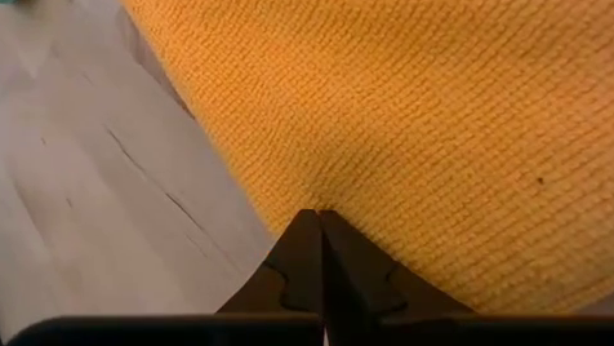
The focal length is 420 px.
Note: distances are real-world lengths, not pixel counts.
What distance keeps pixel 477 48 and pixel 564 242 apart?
0.042 metres

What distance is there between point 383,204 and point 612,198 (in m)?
0.043

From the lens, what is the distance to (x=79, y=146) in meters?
0.172

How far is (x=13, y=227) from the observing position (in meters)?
0.194

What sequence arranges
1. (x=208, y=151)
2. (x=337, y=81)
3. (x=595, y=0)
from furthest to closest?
(x=208, y=151), (x=337, y=81), (x=595, y=0)

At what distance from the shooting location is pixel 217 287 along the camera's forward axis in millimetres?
132

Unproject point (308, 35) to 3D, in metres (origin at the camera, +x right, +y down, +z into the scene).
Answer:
(0.000, -0.036, 0.109)

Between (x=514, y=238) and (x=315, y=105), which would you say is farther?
(x=315, y=105)

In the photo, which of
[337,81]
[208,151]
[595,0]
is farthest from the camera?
[208,151]

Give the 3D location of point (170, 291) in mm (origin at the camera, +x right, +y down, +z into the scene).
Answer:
(-46, 40, 141)

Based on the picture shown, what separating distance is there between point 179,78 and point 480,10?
8.7 cm

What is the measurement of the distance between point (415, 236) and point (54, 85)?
17.4cm

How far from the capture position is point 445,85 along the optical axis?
0.094 m

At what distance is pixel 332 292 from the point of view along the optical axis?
0.283 feet

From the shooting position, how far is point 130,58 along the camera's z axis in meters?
0.159

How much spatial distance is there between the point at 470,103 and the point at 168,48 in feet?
0.300

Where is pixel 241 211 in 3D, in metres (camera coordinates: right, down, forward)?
(-0.020, 0.012, 0.129)

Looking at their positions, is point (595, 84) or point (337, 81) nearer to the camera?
point (595, 84)

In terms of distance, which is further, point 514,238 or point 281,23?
point 281,23

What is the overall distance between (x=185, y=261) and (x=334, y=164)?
0.067 metres

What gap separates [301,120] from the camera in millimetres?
108

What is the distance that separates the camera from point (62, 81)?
181 millimetres

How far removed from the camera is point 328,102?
105mm
